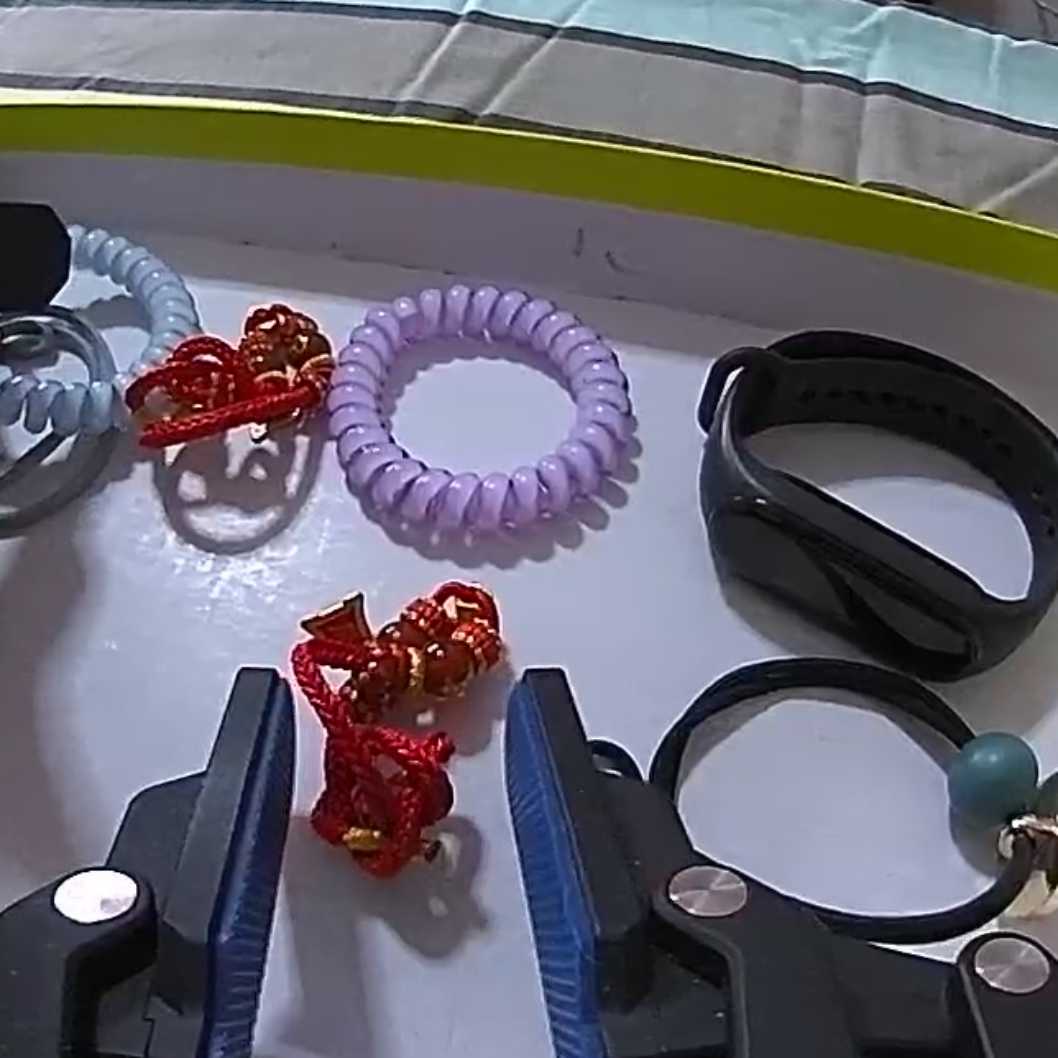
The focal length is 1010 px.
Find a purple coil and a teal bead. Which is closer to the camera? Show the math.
Purple coil: pixel (403, 492), depth ≈ 15.9 cm
Teal bead: pixel (996, 766), depth ≈ 11.3 cm
Comparison: 11.3 < 15.9
Closer: teal bead
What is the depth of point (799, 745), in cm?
13.1
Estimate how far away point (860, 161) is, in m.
0.22
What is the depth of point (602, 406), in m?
0.17
